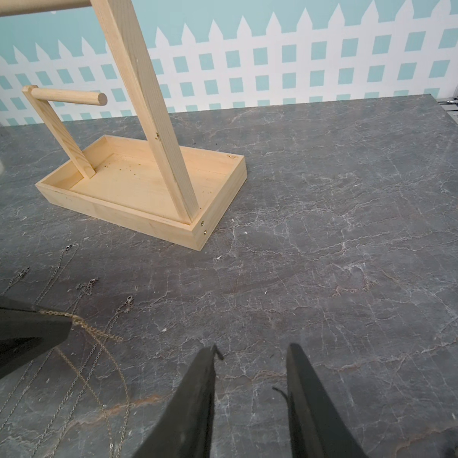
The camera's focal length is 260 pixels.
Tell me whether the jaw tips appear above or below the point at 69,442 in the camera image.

Above

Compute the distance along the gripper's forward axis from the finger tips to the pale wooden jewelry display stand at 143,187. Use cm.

About 34.7 centimetres

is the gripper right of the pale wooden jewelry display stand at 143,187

Yes

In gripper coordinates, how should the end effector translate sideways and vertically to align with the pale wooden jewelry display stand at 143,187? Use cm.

Left by 18.3 centimetres, then down by 5.6 centimetres

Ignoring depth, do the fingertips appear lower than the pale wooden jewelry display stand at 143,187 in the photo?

Yes

